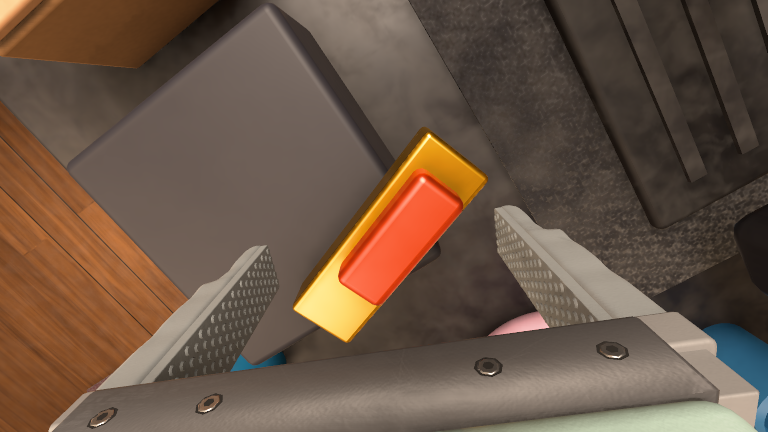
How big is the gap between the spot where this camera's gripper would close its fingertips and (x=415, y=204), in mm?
46

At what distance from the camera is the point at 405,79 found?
1.199ft

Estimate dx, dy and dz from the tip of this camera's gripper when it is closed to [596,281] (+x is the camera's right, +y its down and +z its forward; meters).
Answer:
(0.058, 0.002, -0.083)

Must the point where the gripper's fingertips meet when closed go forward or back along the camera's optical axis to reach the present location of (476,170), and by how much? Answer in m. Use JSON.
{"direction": "forward", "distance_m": 0.052}

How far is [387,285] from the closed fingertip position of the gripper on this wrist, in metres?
0.059

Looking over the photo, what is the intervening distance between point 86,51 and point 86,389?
1.665m

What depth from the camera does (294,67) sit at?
25.1cm

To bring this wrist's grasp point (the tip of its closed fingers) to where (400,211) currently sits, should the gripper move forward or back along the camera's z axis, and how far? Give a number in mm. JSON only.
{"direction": "forward", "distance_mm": 37}

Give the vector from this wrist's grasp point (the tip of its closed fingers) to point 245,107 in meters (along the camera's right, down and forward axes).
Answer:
(-0.095, -0.091, 0.074)

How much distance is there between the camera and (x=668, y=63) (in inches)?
13.38

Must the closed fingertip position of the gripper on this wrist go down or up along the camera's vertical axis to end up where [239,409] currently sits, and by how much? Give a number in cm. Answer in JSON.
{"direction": "down", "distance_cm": 1.7}

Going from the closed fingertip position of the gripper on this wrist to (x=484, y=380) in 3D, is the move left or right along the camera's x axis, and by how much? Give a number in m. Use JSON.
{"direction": "right", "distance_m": 0.017}

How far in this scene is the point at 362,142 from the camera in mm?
268

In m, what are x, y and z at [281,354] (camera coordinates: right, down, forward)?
(-0.126, 0.170, 0.459)

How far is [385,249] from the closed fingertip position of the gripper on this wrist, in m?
0.045

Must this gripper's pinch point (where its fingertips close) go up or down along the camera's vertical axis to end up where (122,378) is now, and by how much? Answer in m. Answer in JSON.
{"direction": "down", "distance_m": 0.026}

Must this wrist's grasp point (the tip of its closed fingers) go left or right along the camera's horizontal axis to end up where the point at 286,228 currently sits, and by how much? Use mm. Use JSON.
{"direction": "left", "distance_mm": 74}

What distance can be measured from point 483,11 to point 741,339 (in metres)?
0.458

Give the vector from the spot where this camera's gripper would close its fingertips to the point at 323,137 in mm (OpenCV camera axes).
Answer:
(-42, -72, 80)

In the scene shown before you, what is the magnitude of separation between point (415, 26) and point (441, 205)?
8.47 inches
